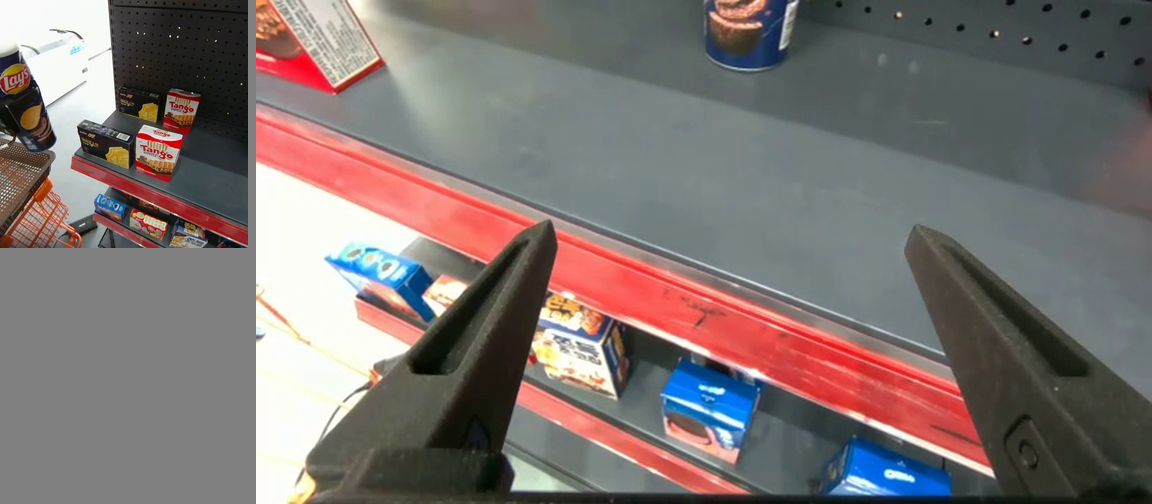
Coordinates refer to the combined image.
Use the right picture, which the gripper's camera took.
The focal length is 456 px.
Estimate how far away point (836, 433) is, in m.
0.559
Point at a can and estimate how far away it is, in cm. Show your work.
Pixel: (751, 28)
Opposite edges: (704, 35), (790, 35)
Span in pixels = 790 - 704 = 86 px
True span: about 7.1 cm
Distance = focal length * true span / span in pixels = 456 * 7.1 / 86 = 37.6 cm
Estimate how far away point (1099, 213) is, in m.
0.299
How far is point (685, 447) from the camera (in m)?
0.563
